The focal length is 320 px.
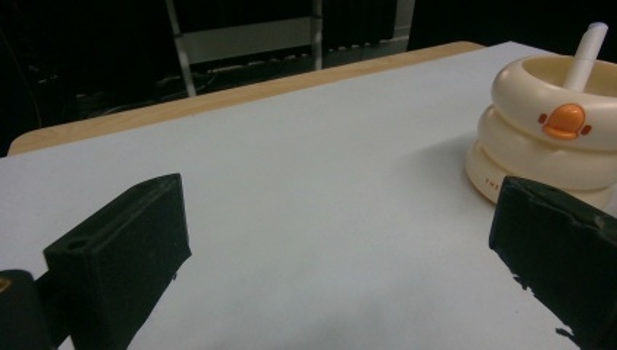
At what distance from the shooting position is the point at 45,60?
5.043ft

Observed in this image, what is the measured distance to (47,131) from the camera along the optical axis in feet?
1.279

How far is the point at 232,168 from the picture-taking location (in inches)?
11.64

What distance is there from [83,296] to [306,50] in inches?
92.28

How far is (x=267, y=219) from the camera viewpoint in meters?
0.245

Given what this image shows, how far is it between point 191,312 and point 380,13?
265.1cm

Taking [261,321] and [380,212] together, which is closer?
[261,321]

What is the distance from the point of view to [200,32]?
61.49 inches

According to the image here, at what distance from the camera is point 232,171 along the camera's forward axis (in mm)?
293

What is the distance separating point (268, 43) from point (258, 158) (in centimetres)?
158.5

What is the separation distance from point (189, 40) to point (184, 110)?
4.447 feet

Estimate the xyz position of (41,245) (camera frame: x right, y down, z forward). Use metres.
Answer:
(-0.193, 0.050, 0.226)

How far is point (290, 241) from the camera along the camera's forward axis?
0.228m

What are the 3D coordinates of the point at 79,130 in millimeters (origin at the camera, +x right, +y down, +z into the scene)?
(-283, -56, 387)

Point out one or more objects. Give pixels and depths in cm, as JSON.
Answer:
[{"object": "cup", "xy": [543, 155], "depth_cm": 20.6}]

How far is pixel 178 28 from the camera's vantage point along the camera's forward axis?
58.13 inches

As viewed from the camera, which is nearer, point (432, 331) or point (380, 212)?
point (432, 331)

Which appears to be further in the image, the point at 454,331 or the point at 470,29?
the point at 470,29
